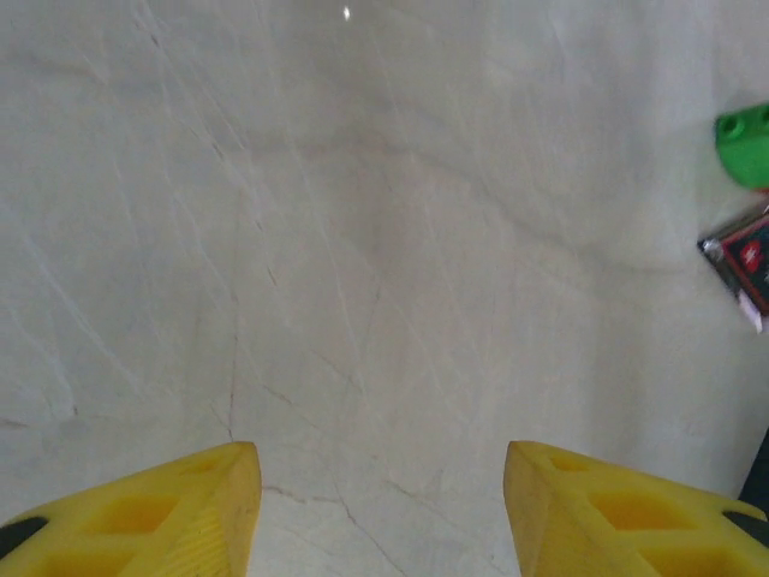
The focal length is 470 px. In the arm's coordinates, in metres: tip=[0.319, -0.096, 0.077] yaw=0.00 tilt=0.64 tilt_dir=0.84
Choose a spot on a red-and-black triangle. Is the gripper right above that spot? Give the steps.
Red-and-black triangle: pixel (744, 263)
Going straight down, the gripper lands at: (295, 405)
Offset right in the picture ≈ 0.212 m
Offset up in the picture ≈ 0.047 m
Picture right, in the arm's axes = (cos(yaw), sin(yaw)) = (cos(0.00), sin(0.00)) = (1.000, 0.000)
Picture up, in the arm's axes = (-sin(yaw), cos(yaw)) = (0.000, 1.000)
Move = offset right · picture right + offset up · picture up = 0.212 · (1.000, 0.000) + 0.047 · (0.000, 1.000) = (0.212, 0.047) m
Goal = tip + move = (0.319, -0.096) + (0.212, 0.047) = (0.531, -0.049) m
Distance to move = √(0.212² + 0.047²) = 0.217 m
Lined up (within 0.02 m)? 0.217 ≥ 0.02, so no
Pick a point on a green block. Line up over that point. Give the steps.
Green block: pixel (745, 126)
Going straight down, the gripper lands at: (295, 405)
Offset right in the picture ≈ 0.200 m
Offset up in the picture ≈ 0.108 m
Picture right, in the arm's axes = (cos(yaw), sin(yaw)) = (cos(0.00), sin(0.00)) = (1.000, 0.000)
Picture up, in the arm's axes = (-sin(yaw), cos(yaw)) = (0.000, 1.000)
Move = offset right · picture right + offset up · picture up = 0.200 · (1.000, 0.000) + 0.108 · (0.000, 1.000) = (0.200, 0.108) m
Goal = tip + move = (0.319, -0.096) + (0.200, 0.108) = (0.519, 0.012) m
Distance to move = √(0.200² + 0.108²) = 0.227 m
Already lined up (within 0.02 m)? 0.227 ≥ 0.02, so no
